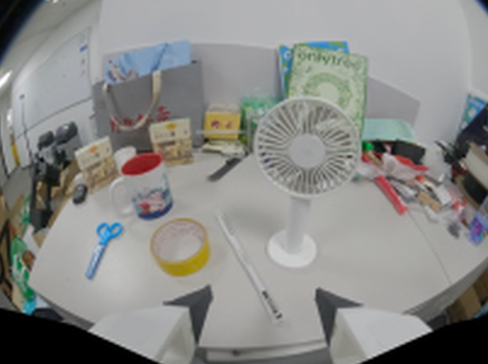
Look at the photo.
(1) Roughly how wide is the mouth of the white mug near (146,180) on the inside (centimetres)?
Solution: 7.3 centimeters
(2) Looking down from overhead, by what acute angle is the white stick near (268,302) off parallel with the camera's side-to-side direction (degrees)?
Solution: 65 degrees
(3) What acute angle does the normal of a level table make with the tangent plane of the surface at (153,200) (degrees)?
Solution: 2 degrees
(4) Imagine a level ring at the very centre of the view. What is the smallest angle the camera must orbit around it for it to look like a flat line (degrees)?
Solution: 33 degrees
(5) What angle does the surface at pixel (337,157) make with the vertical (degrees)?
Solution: 5 degrees
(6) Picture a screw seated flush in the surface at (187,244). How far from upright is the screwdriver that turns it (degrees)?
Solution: 1 degree
